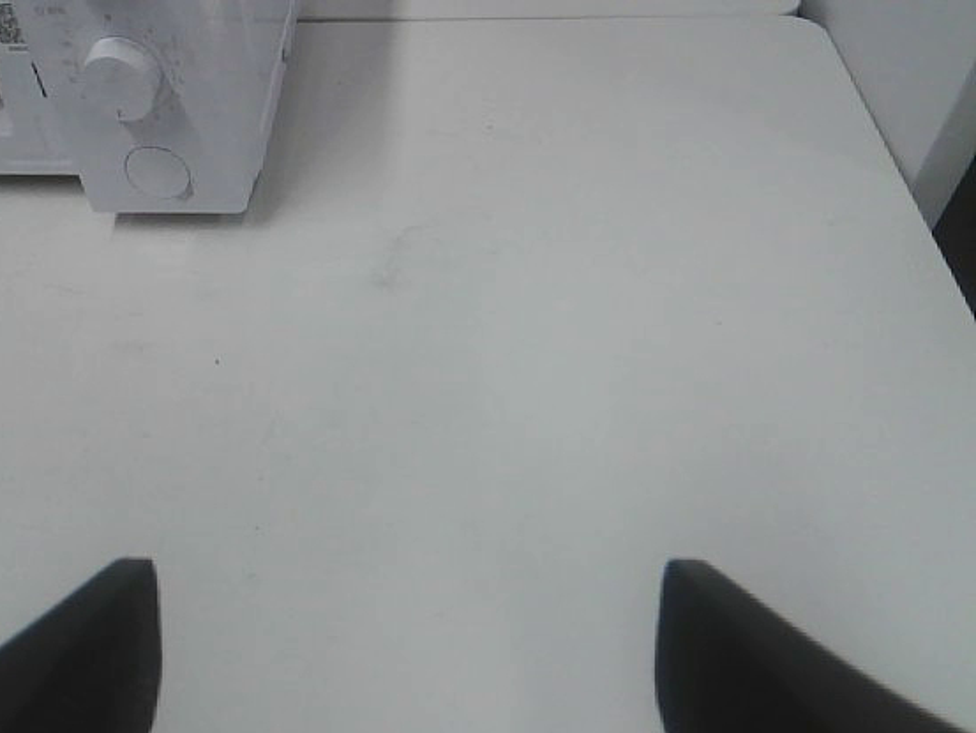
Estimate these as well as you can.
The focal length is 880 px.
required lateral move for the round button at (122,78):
Left.
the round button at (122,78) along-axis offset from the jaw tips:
0.36 metres.
